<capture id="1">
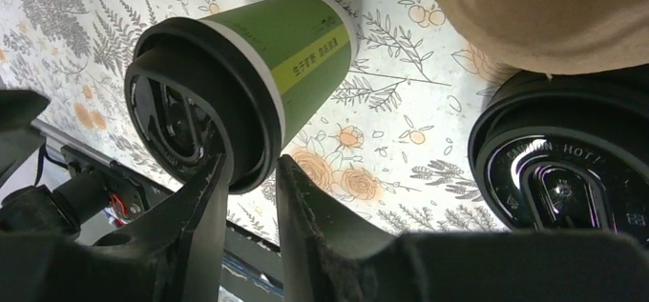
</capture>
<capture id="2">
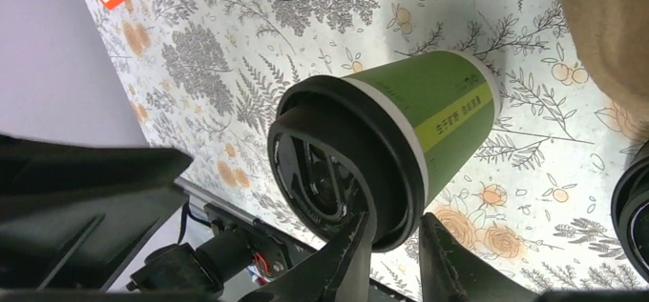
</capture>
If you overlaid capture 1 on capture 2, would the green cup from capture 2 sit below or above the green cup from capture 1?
below
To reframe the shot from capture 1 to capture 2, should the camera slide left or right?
left
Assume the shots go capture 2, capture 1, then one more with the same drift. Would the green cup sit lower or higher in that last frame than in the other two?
higher
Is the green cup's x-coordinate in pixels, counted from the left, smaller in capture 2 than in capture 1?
no
